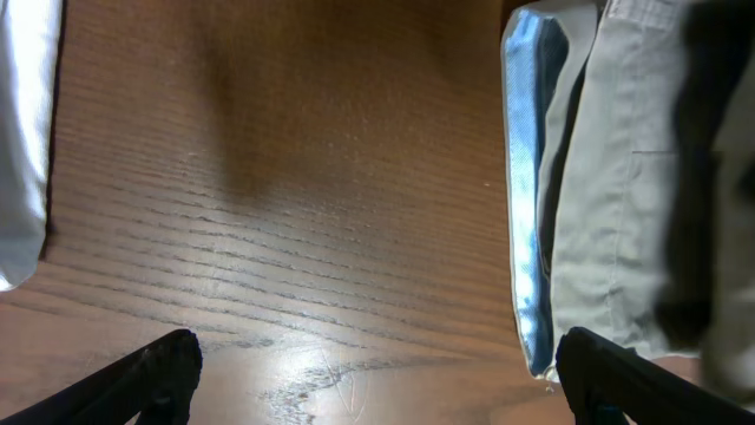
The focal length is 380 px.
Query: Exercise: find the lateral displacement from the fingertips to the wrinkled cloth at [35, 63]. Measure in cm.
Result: 12.8 centimeters left
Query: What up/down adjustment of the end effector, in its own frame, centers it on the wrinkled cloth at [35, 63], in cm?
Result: 6.0 centimeters up
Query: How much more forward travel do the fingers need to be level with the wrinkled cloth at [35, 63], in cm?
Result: 8.1 centimeters
